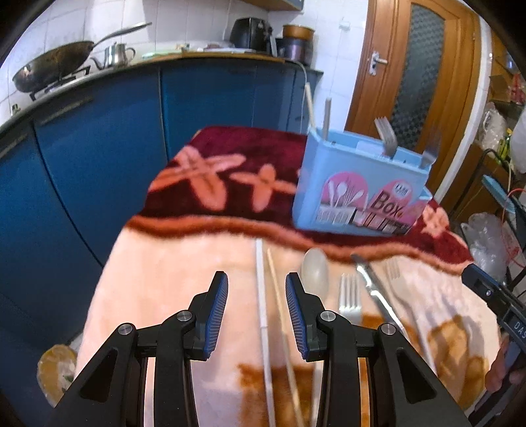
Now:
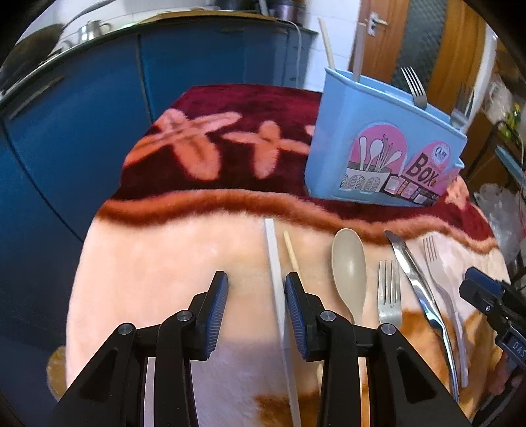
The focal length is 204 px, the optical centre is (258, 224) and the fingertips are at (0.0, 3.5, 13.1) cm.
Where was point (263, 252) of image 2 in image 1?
[253, 263]
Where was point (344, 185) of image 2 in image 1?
[319, 218]
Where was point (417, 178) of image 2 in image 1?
[382, 211]
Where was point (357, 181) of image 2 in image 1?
[329, 215]
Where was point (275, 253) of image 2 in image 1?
[261, 264]
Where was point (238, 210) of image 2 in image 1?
[237, 232]
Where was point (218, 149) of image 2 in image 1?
[225, 186]
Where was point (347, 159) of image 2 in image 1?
[319, 198]
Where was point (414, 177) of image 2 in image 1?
[379, 211]
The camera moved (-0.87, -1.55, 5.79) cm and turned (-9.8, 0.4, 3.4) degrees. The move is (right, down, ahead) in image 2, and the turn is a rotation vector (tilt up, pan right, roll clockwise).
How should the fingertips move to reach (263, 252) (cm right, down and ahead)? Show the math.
In image 1: (253, 263)
Lens distortion: small
Corrected for the turn = (253, 263) rotated by (9.8, -0.4, -3.4) degrees = (253, 228)
Shift in y = 228 - 252 = -24 px
Pixels from centre = 228 - 224 = 4 px
Depth = (focal length * move down - pixels from centre * move ahead) / shift = (204 * (-1.55) - 4 * 5.79) / (-24) = (-316.2 - 23.16) / (-24) = -339.36 / (-24) = 14.1 cm
Right of the camera = (x - centre x) * depth / focal length = (263 - 258) * 14.1 / 204 = 0.3 cm
Down from the camera = (y - centre y) * depth / focal length = (252 - 224) * 14.1 / 204 = 1.9 cm
From the fingertips = (right, down, depth) - fingertips = (0.3, 1.9, 14.1) - (0.0, 3.5, 13.1) = (0.3, -1.6, 1.0) cm
Between the fingers? maybe
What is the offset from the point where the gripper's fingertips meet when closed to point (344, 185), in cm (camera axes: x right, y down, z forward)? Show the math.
In image 1: (319, 218)
Lens distortion: too large to triangulate
Estimated depth: about 16.5 cm
Right of the camera: about 7.5 cm
Down from the camera: about -3.5 cm
From the fingertips = (right, down, depth) - fingertips = (7.5, -3.5, 16.5) - (0.0, 3.5, 13.1) = (7.5, -7.0, 3.4) cm
Between the fingers? no
